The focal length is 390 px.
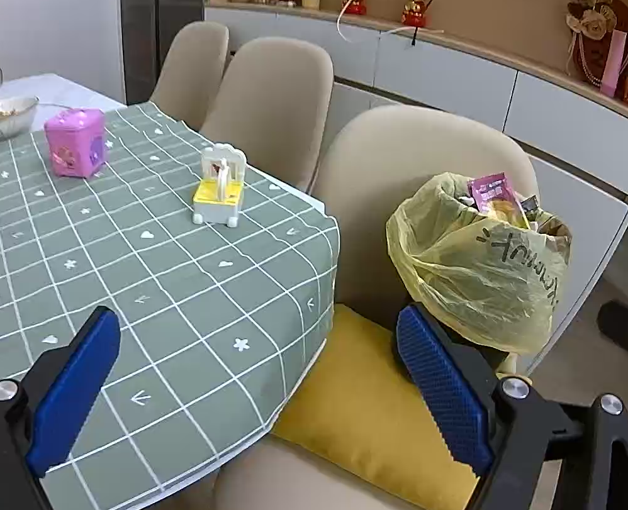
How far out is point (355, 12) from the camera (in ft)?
3.867

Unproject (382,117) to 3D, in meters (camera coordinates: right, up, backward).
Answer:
(0.109, 0.207, -0.560)

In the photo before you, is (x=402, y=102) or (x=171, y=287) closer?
(x=171, y=287)

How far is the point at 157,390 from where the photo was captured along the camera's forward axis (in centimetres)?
27.8

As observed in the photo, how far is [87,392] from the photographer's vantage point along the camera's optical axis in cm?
8.5

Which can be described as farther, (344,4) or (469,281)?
(344,4)

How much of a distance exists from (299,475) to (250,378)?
0.323 m

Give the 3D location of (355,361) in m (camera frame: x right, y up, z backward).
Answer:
(0.065, -0.161, -0.571)

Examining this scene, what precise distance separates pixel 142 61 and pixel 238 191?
1.787 m

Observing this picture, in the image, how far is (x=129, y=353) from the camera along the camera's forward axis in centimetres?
29.9

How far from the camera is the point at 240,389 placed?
296 mm

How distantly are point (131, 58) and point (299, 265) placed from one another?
2.029 meters

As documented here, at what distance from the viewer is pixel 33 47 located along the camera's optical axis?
1.416 m

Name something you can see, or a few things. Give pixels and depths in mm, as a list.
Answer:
- green checked cloth (41, 299): 316 mm
- beige chair (424, 148): 567 mm
- pink box (74, 141): 446 mm
- yellow cushion (373, 419): 518 mm
- yellow plastic trash bag (481, 274): 412 mm

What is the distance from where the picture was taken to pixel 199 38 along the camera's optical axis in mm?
1261

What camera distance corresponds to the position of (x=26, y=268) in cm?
34.2

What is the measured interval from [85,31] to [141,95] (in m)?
0.526

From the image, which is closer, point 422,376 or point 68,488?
point 422,376
